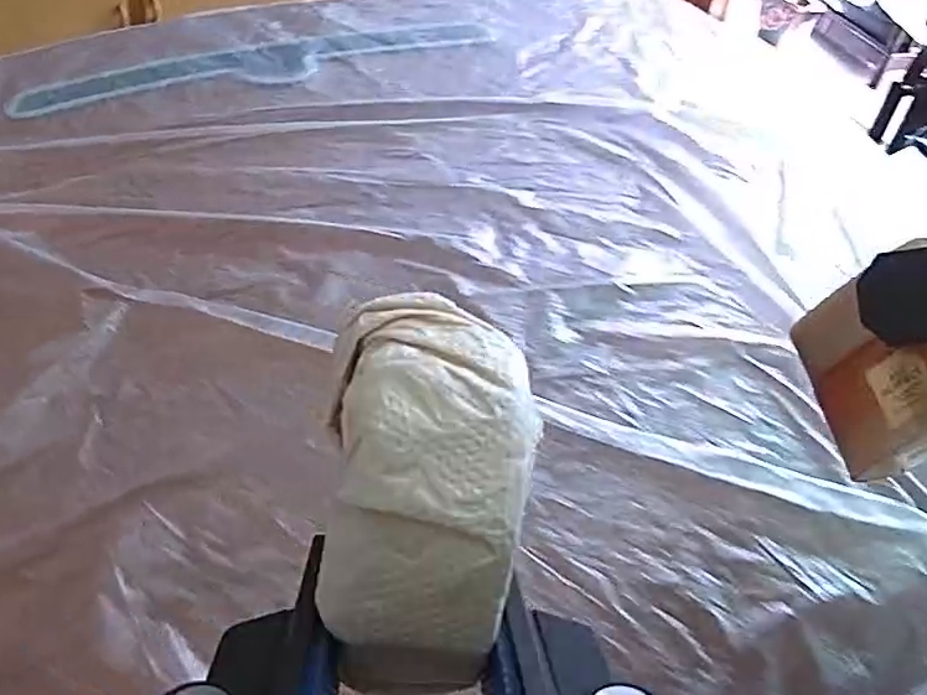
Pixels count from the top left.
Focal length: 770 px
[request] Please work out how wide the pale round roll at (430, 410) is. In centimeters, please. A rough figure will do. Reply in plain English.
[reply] My estimate is 2 cm.
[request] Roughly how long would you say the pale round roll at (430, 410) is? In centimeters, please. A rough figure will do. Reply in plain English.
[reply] I'd say 5 cm.
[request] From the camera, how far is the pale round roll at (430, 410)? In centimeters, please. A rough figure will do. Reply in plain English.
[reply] That's 9 cm.
